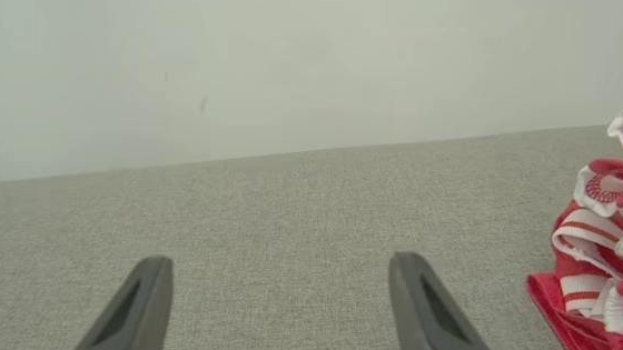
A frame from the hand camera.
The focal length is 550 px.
Operator: In this picture, how far from the camera is the spot at (x=97, y=0) (mm)? Roughly is fine.
Robot: 579
Operator: In three-dimensional space, how far apart are the spot at (x=97, y=0) and the spot at (x=592, y=99) (mm)? Roughly is fine.
Robot: 528
Operator: The spot at (x=592, y=99) — depth (mm)? Roughly is fine.
Robot: 601
Operator: distance from camera to the spot at (x=348, y=166) (mm)? Roughly is fine.
Robot: 421
Operator: How far are the spot at (x=266, y=66) and the spot at (x=116, y=321) from each other (mm)? Roughly is fine.
Robot: 532
Operator: How far away from the viewer does the spot at (x=371, y=111) sit (mm)? Roughly is fine.
Robot: 616
Operator: how far apart the spot at (x=348, y=166) and the spot at (x=371, y=111)
Measure in mm. Roughly is fine.
Robot: 208
